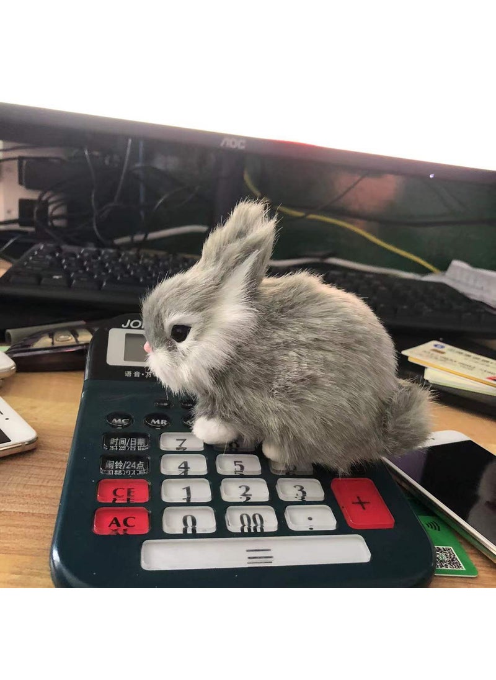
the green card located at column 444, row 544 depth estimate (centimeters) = 29
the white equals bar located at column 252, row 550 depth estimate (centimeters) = 26
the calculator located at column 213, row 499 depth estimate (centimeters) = 28
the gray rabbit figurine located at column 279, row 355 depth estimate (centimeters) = 28
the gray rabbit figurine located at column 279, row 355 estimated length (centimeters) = 13
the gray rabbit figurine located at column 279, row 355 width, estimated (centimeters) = 8
